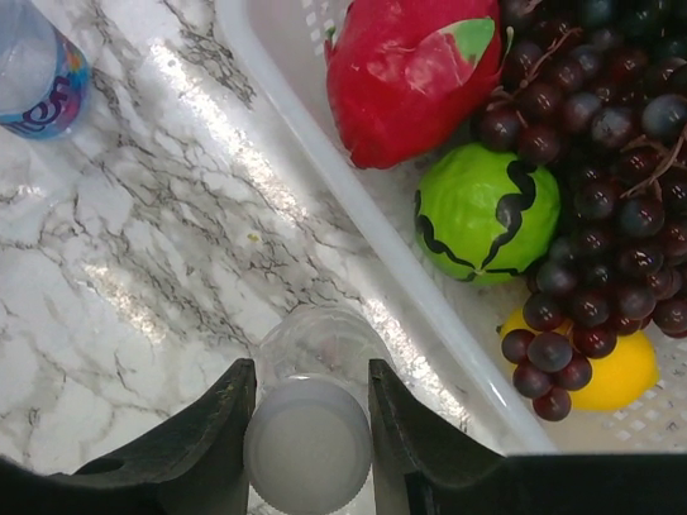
Operator: I'm about to grab the white cap at pixel (309, 443). How wide is it? Answer in a sentence.
Robot: That'd be about 30 millimetres.
Operator: Could you figure out which of the white cap at pixel (309, 443) and the white fruit basket at pixel (275, 37) is farther away? Answer in a sentence.
Robot: It would be the white fruit basket.
Operator: Between the white fruit basket at pixel (275, 37) and the white cap at pixel (309, 443), how far is it? Answer in a sentence.
Robot: The distance is about 228 millimetres.
